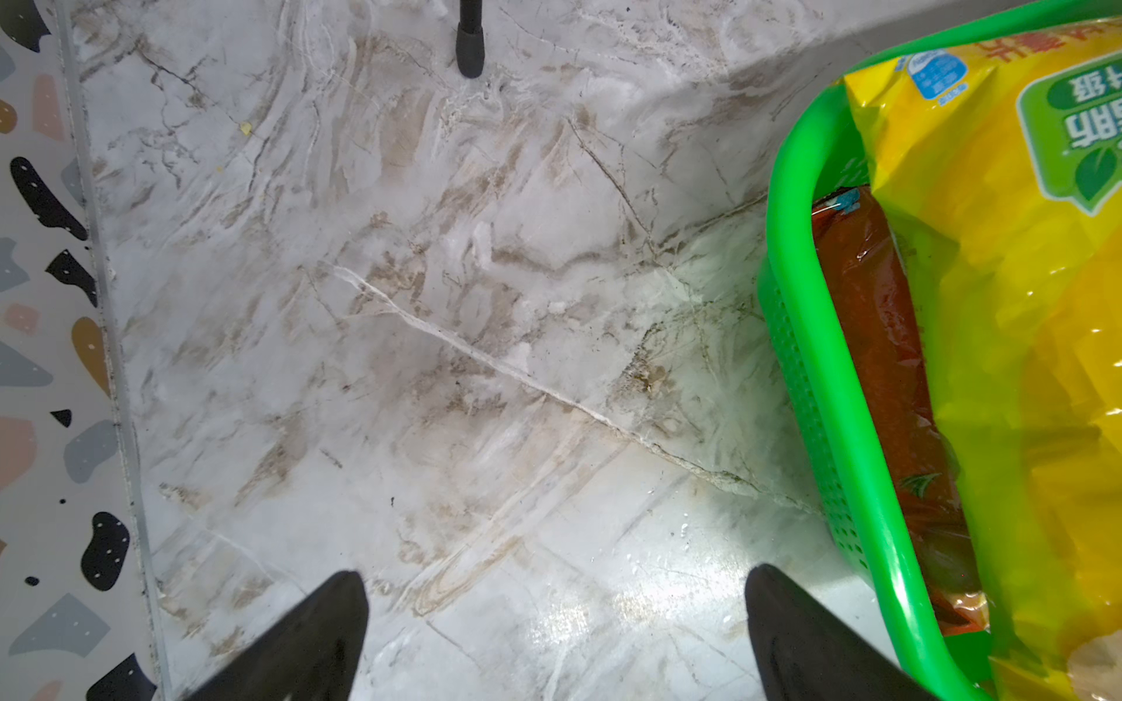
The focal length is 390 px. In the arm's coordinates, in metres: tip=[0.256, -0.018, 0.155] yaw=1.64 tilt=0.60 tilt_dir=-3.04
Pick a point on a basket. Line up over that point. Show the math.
Basket: at (820, 164)
Spot straight below the gripper: (560, 487)
Error right in the picture ≈ 0.104 m
Error up in the picture ≈ 0.131 m
Picture right, in the arm's axes = (cos(yaw), sin(yaw)) = (cos(1.64), sin(1.64)) = (-0.069, 0.998)
Picture up, in the arm's axes = (-sin(yaw), cos(yaw)) = (-0.998, -0.069)
Move = error right × picture right + error up × picture up = 0.104 × (-0.069, 0.998) + 0.131 × (-0.998, -0.069) = (-0.138, 0.095) m
Goal = tip + move = (0.256, -0.018) + (-0.138, 0.095) = (0.118, 0.077) m
Length of the move = √((-0.138)² + 0.095²) = 0.168 m
Already lined up (within 0.02 m)? 0.168 ≥ 0.02, so no
